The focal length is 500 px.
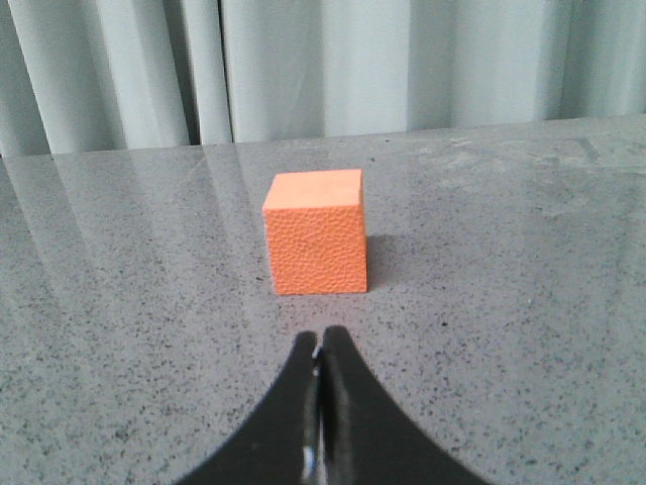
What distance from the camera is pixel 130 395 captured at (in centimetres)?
24.3

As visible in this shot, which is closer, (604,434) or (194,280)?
(604,434)

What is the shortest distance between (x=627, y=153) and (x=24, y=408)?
1.777 ft

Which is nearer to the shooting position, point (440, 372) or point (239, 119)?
point (440, 372)

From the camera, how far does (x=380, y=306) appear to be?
0.295 meters

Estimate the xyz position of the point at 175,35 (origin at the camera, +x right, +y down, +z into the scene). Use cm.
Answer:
(-18.2, -24.5, 63.1)

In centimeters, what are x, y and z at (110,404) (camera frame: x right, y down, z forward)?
(-9.9, 8.3, 23.8)

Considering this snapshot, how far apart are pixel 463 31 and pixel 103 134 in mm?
496

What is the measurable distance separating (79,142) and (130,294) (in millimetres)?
441

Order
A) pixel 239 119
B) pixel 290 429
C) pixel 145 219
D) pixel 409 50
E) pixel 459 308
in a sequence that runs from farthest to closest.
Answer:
pixel 239 119 > pixel 409 50 > pixel 145 219 > pixel 459 308 > pixel 290 429

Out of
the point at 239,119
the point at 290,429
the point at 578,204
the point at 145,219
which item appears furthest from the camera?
the point at 239,119

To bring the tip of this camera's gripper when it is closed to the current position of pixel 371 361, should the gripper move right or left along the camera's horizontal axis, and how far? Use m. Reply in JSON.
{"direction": "right", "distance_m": 0.023}

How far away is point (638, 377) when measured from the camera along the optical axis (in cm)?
22.6

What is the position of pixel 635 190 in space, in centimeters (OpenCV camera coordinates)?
(26.1, -3.3, 41.5)

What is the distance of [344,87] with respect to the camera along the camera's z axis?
63.6 centimetres

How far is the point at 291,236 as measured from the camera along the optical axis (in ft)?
0.965

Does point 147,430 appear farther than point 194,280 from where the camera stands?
No

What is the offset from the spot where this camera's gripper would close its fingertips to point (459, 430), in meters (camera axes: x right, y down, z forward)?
(0.055, 0.051, 0.091)

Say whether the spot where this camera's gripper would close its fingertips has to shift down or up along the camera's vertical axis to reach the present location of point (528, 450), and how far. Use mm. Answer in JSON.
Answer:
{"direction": "down", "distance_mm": 54}

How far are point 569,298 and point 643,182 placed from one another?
213 millimetres

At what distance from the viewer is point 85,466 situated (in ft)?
0.680

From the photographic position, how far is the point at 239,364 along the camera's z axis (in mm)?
257

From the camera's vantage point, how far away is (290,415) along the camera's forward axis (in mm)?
77

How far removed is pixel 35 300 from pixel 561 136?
0.539 metres

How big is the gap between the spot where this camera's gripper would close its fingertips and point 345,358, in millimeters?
21

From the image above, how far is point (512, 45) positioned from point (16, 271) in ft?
1.850

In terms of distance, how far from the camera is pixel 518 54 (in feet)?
1.962
